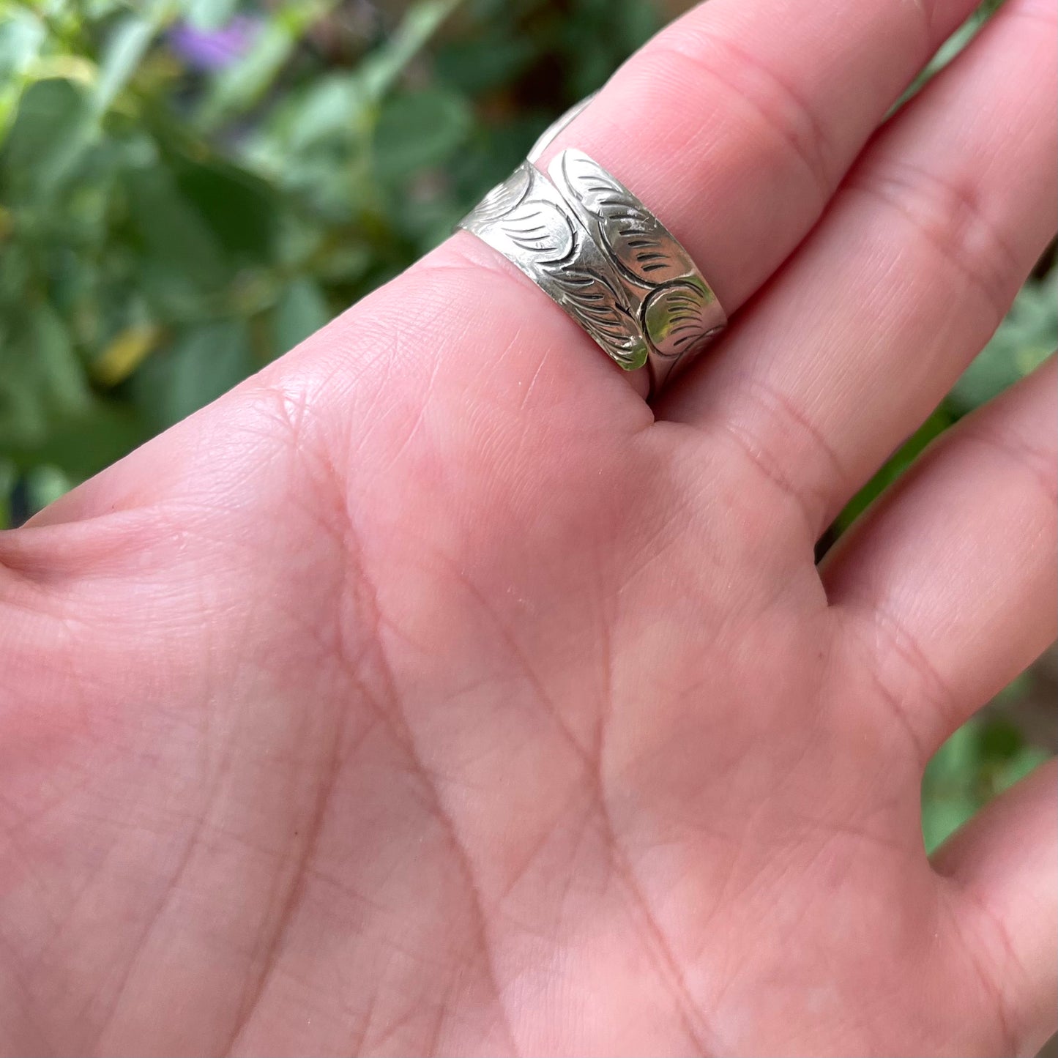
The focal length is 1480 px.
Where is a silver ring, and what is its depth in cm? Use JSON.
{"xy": [602, 261], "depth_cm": 11.4}
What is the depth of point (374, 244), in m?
0.15
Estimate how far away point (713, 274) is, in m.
0.12
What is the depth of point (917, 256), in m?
0.12
